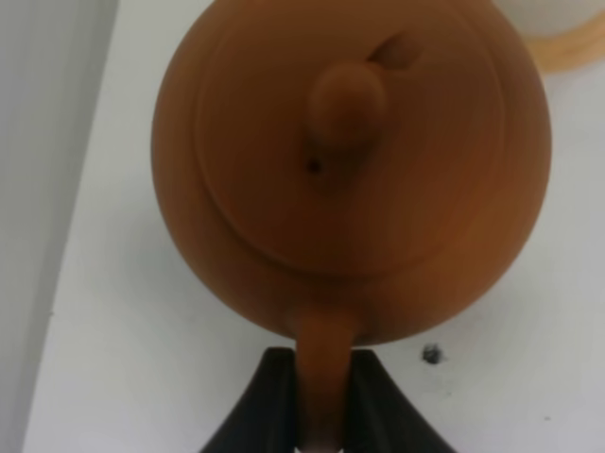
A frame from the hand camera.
Input: From the camera, how far is point (82, 207), in cm?
Output: 28.2 centimetres
Input: Find the distance between point (75, 74) and the camera. Give it in cm.
Output: 28.2 centimetres
Input: How long would a straight line from point (585, 74) to point (52, 236) be, in cm?
Output: 24.1 centimetres
Input: How do point (191, 327) and point (585, 74) compare, which is closer to the camera?
Output: point (585, 74)
Input: If I'm looking through this camera, how far away is point (34, 327), in cm?
Output: 27.8 centimetres
